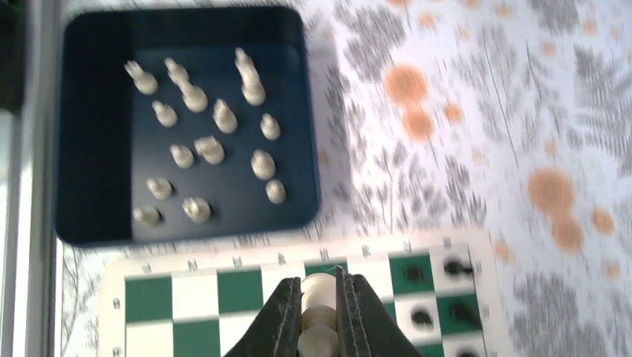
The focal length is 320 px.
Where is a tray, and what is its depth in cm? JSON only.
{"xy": [115, 140], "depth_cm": 28.1}
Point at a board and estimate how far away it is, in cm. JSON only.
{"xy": [180, 303], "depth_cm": 26.2}
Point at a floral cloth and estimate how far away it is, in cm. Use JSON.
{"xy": [472, 89], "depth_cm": 31.7}
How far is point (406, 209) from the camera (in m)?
0.290
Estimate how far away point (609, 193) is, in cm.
30.7
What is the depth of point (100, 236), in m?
0.256
